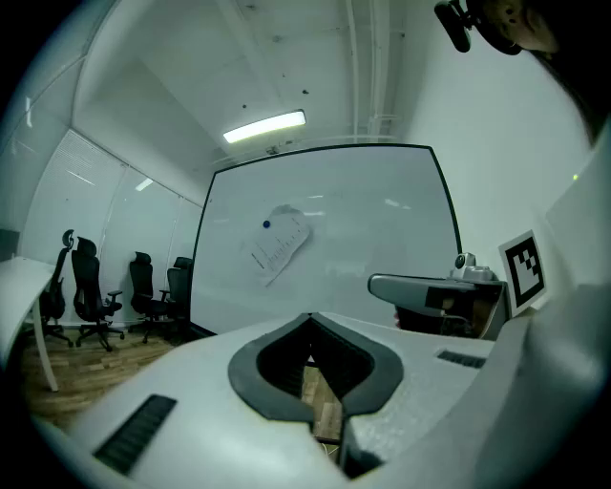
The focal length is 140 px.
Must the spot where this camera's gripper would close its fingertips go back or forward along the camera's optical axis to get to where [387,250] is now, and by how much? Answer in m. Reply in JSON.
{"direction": "forward", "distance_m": 0.337}

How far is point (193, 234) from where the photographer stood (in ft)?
7.980

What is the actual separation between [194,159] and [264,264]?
10.166ft

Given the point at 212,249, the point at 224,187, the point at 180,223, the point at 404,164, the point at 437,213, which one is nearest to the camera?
the point at 437,213

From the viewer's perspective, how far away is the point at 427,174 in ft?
1.509

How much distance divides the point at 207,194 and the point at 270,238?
1.850 feet

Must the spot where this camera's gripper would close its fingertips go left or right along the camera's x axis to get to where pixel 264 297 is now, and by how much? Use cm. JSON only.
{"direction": "left", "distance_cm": 16.5}

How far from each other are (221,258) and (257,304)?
0.280 metres

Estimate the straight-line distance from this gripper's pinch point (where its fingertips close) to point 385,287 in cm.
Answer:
7.8

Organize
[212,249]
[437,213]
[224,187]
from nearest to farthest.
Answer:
[437,213] < [212,249] < [224,187]

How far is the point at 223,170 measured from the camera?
2.481 ft

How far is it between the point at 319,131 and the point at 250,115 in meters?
1.244

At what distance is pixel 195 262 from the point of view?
654 millimetres

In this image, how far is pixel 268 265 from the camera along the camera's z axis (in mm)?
538

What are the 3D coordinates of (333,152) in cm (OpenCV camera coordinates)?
(12.5, -41.7, 59.0)

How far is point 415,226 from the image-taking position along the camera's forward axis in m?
0.437

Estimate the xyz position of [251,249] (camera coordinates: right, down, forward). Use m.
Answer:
(-0.227, 0.027, 0.574)

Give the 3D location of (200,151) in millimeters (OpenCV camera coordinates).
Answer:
(-2127, -1843, 2203)

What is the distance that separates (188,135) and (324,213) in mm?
3251

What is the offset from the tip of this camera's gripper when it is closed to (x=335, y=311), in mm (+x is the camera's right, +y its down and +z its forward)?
(89, 174, 336)

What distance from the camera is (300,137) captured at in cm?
230.5

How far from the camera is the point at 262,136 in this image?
230.9 cm

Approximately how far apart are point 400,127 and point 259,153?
8.000 feet

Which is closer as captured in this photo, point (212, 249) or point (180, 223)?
point (212, 249)

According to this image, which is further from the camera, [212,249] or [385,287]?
[212,249]

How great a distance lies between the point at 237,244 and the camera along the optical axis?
0.599m

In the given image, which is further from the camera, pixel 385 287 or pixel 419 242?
pixel 419 242
